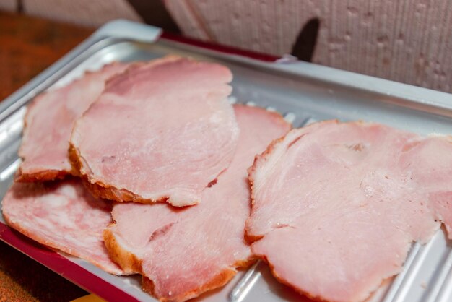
### Does the ham slice at pixel x=158, y=133 sit beyond the 36 inches mark from the camera?
Options: No | Yes
No

### Does pixel x=411, y=139 sit beyond the 10 inches mark from the camera?
Options: Yes | No
Yes

### Does pixel x=349, y=240 sit beyond the 31 inches mark from the camera?
Options: No | Yes
No

### Does pixel x=294, y=90 sit beyond the 30 inches mark from the camera?
Options: Yes | No
No

### Does pixel x=375, y=96 sit beyond the 30 inches mark from the camera?
Options: Yes | No
No

### I need the actual distance from the ham slice at pixel x=158, y=133 to pixel x=411, y=139, not the on-screen one.
Options: 2 inches | 3 inches | 4 inches | 6 inches
6 inches

